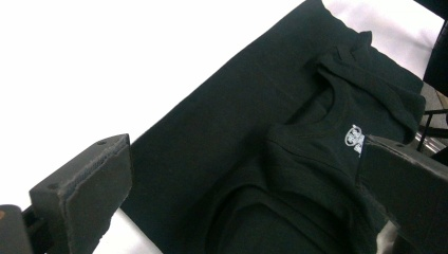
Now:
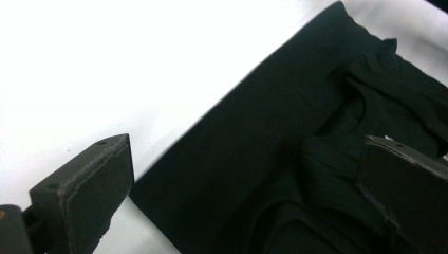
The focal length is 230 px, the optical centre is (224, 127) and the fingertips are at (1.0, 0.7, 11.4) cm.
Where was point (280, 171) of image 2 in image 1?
[247, 159]
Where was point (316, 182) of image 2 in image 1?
[278, 167]
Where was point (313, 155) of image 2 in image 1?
[276, 141]
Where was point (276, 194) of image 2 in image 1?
[238, 179]
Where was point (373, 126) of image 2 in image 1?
[341, 115]
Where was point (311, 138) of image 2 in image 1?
[276, 125]
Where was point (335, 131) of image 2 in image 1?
[303, 120]
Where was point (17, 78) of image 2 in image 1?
out of view
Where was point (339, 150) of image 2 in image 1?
[304, 138]
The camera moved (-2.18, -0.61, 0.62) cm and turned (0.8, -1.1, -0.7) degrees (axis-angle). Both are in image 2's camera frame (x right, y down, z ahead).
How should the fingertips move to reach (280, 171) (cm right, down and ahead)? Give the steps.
Same point in image 1: (247, 159)
Lens distortion: small
Corrected for the turn = (247, 159) rotated by (-0.8, 1.1, 0.7) degrees = (251, 163)
Disparity in x = 251 - 280 = -29 px
Pixels from centre = 251 - 224 = 27 px
Depth = (focal length * move right - pixels from centre * move ahead) / disparity = (230 * (-2.18) - 27 * 0.62) / (-29) = (-501.4 - 16.74) / (-29) = -518.14 / (-29) = 17.9 cm
Right of the camera = (x - centre x) * depth / focal length = (280 - 224) * 17.9 / 230 = 4.4 cm
Down from the camera = (y - centre y) * depth / focal length = (171 - 127) * 17.9 / 230 = 3.4 cm
Offset = (right, down, depth) - fingertips = (4.4, 3.4, 17.9) - (1.0, 0.7, 11.4) = (3.4, 2.7, 6.5) cm
Between the fingers? no
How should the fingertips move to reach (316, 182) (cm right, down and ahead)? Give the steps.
Same point in image 1: (278, 167)
Lens distortion: small
Corrected for the turn = (278, 167) rotated by (-0.8, 1.1, 0.7) degrees = (282, 171)
Disparity in x = 282 - 316 = -34 px
Pixels from centre = 282 - 224 = 58 px
Depth = (focal length * move right - pixels from centre * move ahead) / disparity = (230 * (-2.18) - 58 * 0.62) / (-34) = (-501.4 - 35.96) / (-34) = -537.36 / (-34) = 15.8 cm
Right of the camera = (x - centre x) * depth / focal length = (316 - 224) * 15.8 / 230 = 6.3 cm
Down from the camera = (y - centre y) * depth / focal length = (182 - 127) * 15.8 / 230 = 3.8 cm
Offset = (right, down, depth) - fingertips = (6.3, 3.8, 15.8) - (1.0, 0.7, 11.4) = (5.3, 3.1, 4.4) cm
Between the fingers? no
